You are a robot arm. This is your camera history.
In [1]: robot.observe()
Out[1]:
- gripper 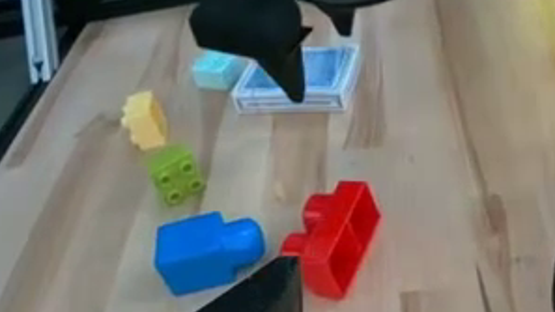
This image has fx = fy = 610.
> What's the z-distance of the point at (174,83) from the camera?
Roughly 566 mm from the viewpoint.
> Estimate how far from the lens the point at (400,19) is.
The point at (400,19) sits about 552 mm away.
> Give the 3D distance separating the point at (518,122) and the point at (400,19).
187 mm or so.
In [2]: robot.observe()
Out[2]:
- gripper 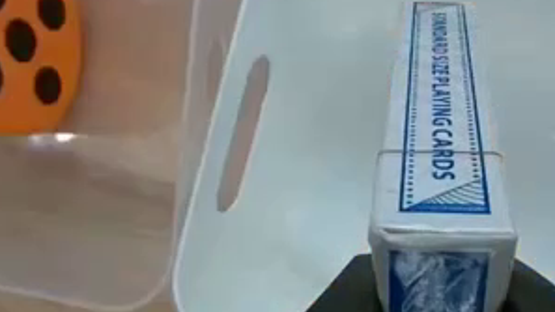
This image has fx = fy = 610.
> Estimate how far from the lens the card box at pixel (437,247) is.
The depth is 76 mm.
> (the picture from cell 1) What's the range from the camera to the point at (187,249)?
About 355 mm from the camera.
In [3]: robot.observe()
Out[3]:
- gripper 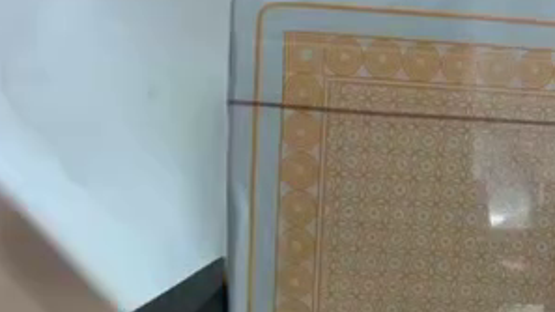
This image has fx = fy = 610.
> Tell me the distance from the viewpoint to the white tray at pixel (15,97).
I'd say 202 mm.
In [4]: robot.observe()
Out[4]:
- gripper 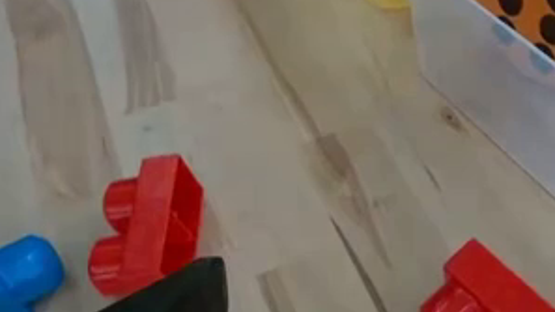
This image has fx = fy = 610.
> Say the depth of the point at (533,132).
Approximately 272 mm.
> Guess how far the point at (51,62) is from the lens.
Estimated at 404 mm.
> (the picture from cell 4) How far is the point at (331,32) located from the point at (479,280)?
My estimate is 204 mm.
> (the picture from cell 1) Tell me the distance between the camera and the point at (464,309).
About 307 mm.
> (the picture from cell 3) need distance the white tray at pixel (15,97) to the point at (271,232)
Looks like 139 mm.
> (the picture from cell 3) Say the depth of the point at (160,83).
It's about 211 mm away.
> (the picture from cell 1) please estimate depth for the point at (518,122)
Estimated at 404 mm.
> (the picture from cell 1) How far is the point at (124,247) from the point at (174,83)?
Approximately 194 mm.
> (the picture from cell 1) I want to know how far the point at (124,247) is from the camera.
418 mm or so.
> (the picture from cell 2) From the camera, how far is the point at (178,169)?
The depth is 299 mm.
